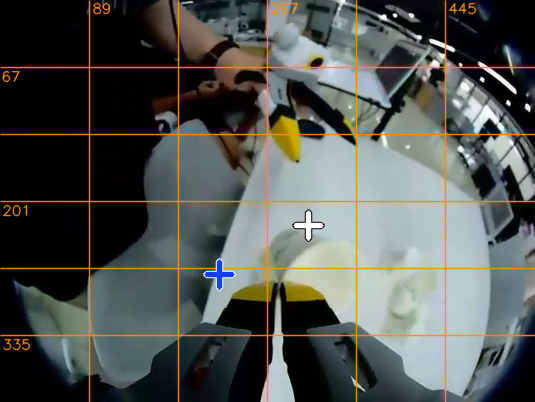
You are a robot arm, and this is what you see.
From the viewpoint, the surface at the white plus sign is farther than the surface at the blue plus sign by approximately six centimetres.
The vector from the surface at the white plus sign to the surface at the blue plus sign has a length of nineteen centimetres.
